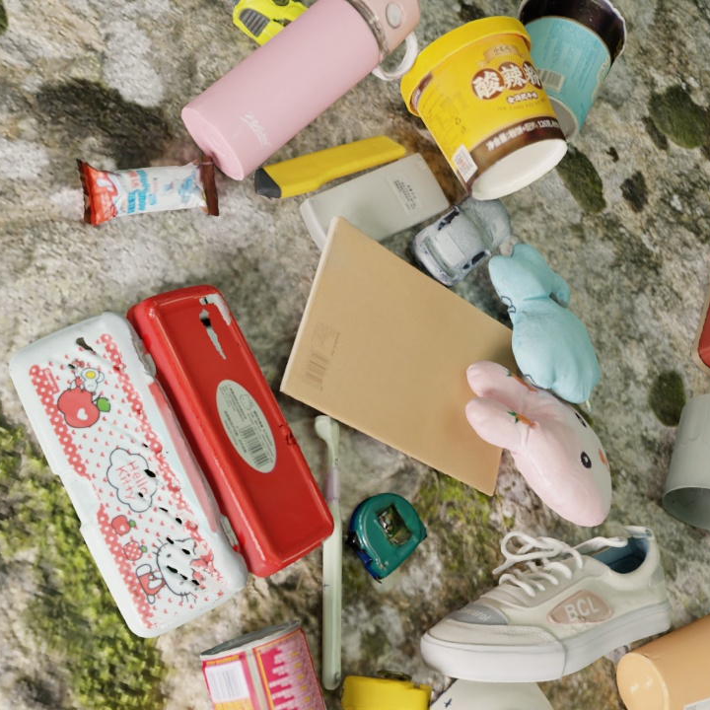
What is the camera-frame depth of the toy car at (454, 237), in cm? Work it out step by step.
Edge pixels: (424, 269), (504, 205)
Actual size parallel to the image plane ≈ 8.9 cm
Size in pixels = sqrt((504 - 424)^2 + (269 - 205)^2) = 102 px
Focal length ≈ 900 px
Depth = focal length * actual size / size in pixels = 900 * 8.9 / 102 = 78.5 cm
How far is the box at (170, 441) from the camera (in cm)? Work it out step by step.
Edge pixels: (106, 312), (239, 592)
Actual size parallel to the image plane ≈ 20.2 cm
Size in pixels = sqrt((239 - 106)^2 + (592 - 312)^2) = 310 px
Depth = focal length * actual size / size in pixels = 900 * 20.2 / 310 = 58.6 cm
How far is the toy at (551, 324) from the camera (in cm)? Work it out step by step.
Edge pixels: (512, 245), (581, 404)
Actual size parallel to the image plane ≈ 14.9 cm
Size in pixels = sqrt((581 - 512)^2 + (404 - 245)^2) = 173 px
Depth = focal length * actual size / size in pixels = 900 * 14.9 / 173 = 77.5 cm
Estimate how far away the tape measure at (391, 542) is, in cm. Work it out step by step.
Edge pixels: (355, 553), (413, 506)
Actual size parallel to the image plane ≈ 5.5 cm
Size in pixels = sqrt((413 - 355)^2 + (553 - 506)^2) = 75 px
Depth = focal length * actual size / size in pixels = 900 * 5.5 / 75 = 66.0 cm
